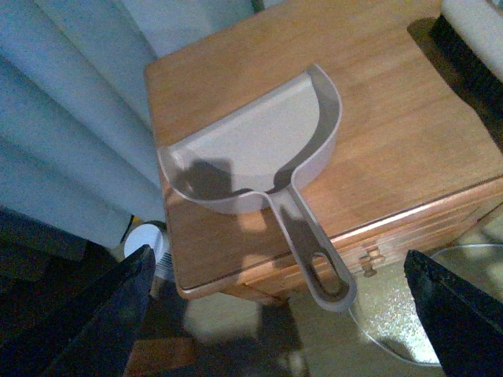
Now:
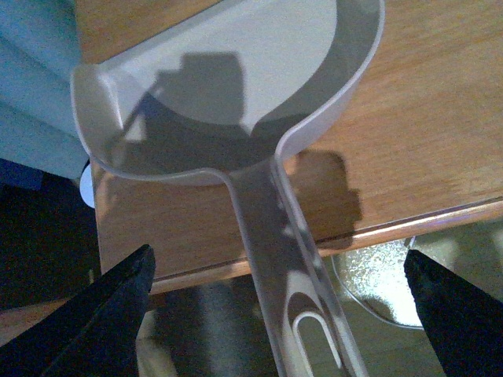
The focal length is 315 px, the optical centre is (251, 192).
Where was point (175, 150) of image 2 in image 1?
[224, 194]
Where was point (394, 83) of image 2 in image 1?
[359, 142]
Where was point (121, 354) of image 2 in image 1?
on the gripper
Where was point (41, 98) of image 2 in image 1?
[105, 178]
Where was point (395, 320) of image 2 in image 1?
[412, 359]
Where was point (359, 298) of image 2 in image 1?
[377, 339]
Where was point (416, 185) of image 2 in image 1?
[380, 199]
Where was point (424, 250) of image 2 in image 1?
hidden
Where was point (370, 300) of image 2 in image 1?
[387, 340]
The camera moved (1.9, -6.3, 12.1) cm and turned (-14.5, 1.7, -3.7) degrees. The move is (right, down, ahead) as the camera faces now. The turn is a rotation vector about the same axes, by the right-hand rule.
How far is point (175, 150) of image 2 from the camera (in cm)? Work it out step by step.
Same point in image 1: (224, 194)
Lens distortion: small
Corrected for the turn = (224, 194) rotated by (14.5, -1.7, 3.7) degrees = (216, 110)
Shift in x = 216 − 175 = 41 px
Pixels from centre = 216 − 251 = -35 px
Depth = (focal length × move right − pixels from centre × move ahead) / shift = (315 × 1.9 − (-35) × 12.1) / 41 = (598.5 − (-423.5)) / 41 = 1022 / 41 = 24.9 cm
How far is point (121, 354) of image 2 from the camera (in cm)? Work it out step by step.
Same point in image 1: it moves with the camera, so can't triangulate
Depth ≈ 8.1 cm
